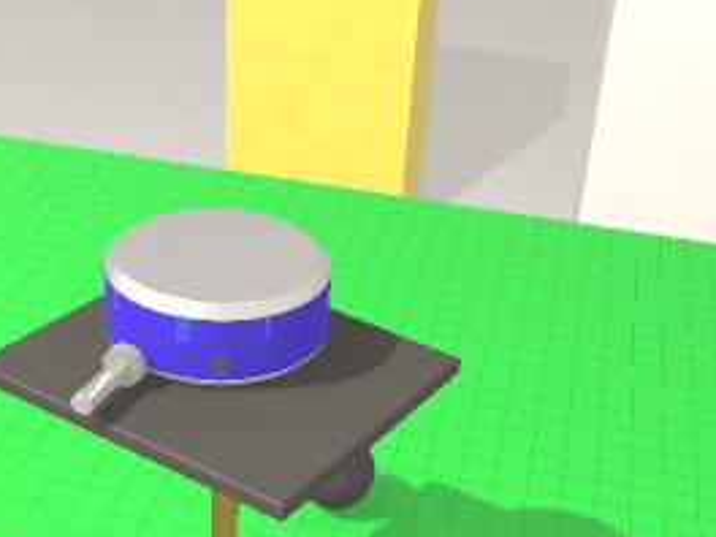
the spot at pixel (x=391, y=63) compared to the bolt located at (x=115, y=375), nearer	The bolt located at (x=115, y=375)
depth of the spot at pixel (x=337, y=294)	86.1 cm
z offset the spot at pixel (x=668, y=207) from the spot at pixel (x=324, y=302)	130.5 cm
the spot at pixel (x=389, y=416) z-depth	47.6 cm
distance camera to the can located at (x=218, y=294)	47.5 cm
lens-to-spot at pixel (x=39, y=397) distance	47.6 cm
